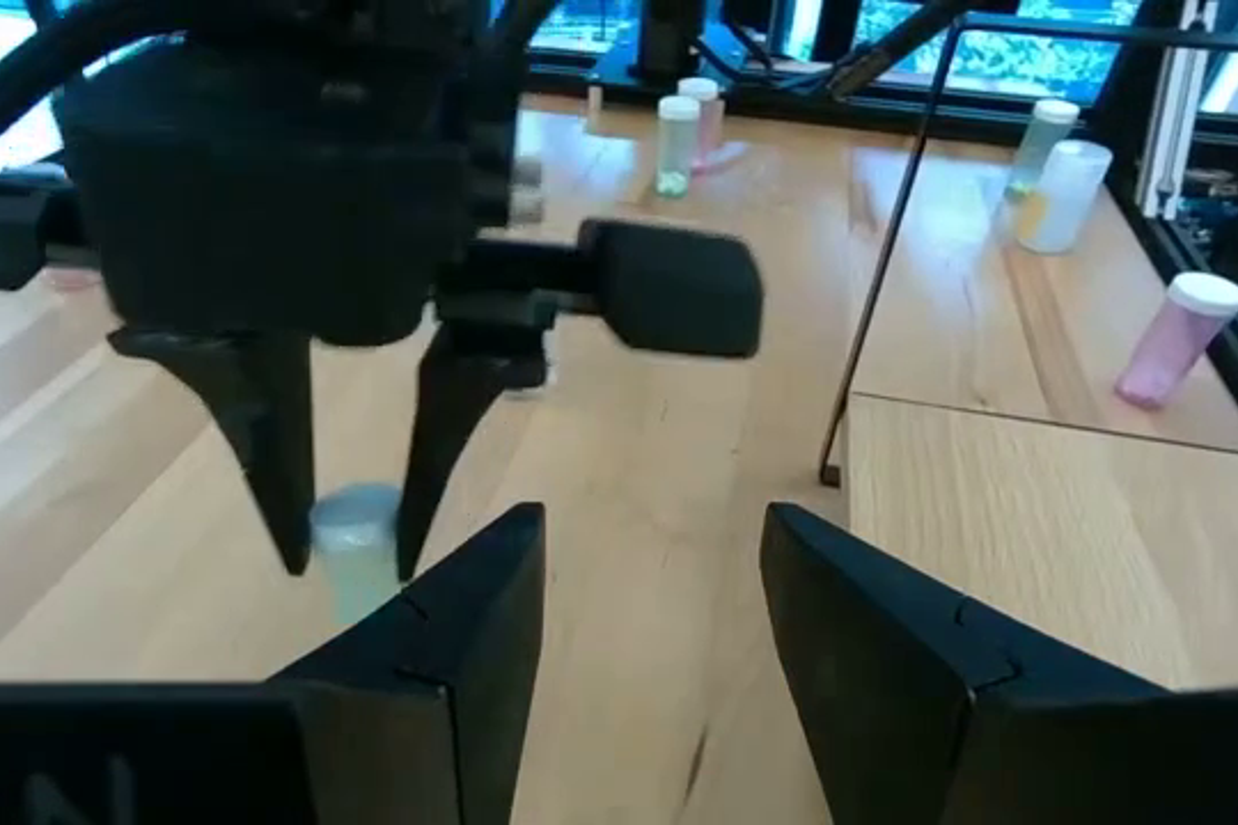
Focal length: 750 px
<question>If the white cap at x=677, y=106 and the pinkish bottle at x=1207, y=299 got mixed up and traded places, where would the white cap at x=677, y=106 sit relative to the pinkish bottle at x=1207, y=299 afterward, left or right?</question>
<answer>Right.</answer>
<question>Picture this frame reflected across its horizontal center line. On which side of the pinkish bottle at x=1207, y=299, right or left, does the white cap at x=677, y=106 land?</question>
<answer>Left.</answer>
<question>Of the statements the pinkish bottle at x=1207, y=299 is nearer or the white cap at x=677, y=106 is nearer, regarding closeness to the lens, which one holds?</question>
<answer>The pinkish bottle is nearer.</answer>
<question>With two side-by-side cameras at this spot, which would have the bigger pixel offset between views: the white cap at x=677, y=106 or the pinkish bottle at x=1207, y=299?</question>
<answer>The pinkish bottle.</answer>
